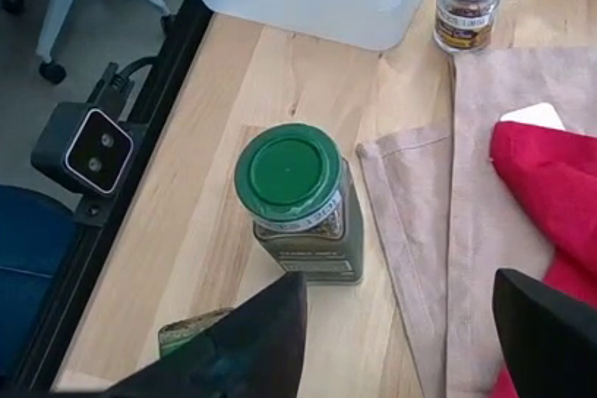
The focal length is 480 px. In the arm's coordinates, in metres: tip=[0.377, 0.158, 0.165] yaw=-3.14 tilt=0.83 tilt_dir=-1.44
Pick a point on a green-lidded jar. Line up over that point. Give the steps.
Green-lidded jar: at (296, 183)
Spot straight below the gripper: (415, 384)
Gap right in the picture ≈ -0.042 m
Gap up in the picture ≈ 0.063 m
Picture right, in the arm's axes = (cos(yaw), sin(yaw)) = (cos(-3.14), sin(-3.14)) = (-1.000, -0.002)
Picture up, in the arm's axes = (-sin(yaw), cos(yaw)) = (0.002, -1.000)
Move = gap right · picture right + gap up · picture up = -0.042 · (-1.000, -0.002) + 0.063 · (0.002, -1.000) = (0.042, -0.063) m
Target = tip + move = (0.377, 0.158) + (0.042, -0.063) = (0.419, 0.095) m
Distance to move = √(0.042² + (-0.063)²) = 0.076 m
Lined up to begin with (within 0.02 m)? 0.076 ≥ 0.02, so no
